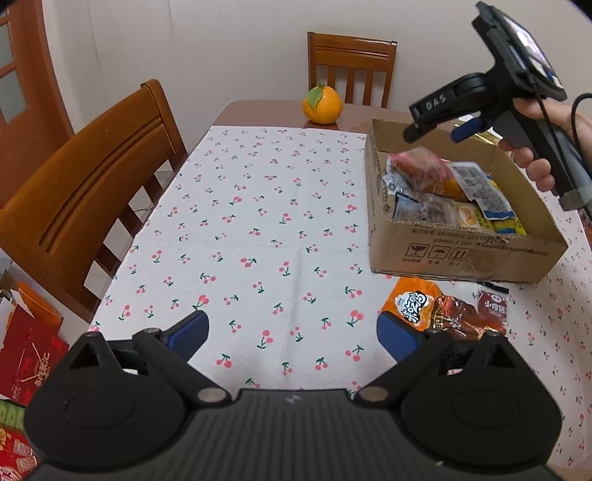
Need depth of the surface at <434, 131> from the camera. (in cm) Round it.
Estimated at 38 cm.
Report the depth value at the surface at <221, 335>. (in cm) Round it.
The depth is 23 cm.
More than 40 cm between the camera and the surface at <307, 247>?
no
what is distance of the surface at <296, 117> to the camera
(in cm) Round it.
Depth: 53 cm.
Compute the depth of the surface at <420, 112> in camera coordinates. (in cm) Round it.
Roughly 21 cm from the viewpoint.
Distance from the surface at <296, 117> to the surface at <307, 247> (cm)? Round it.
36 cm
